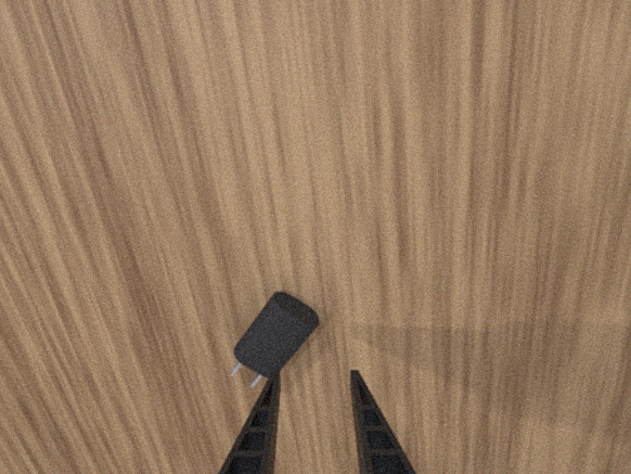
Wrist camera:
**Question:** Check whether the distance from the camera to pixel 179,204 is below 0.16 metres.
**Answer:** No.

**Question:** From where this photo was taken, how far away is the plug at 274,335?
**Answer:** Approximately 0.214 metres.

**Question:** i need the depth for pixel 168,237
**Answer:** Approximately 0.215 metres.

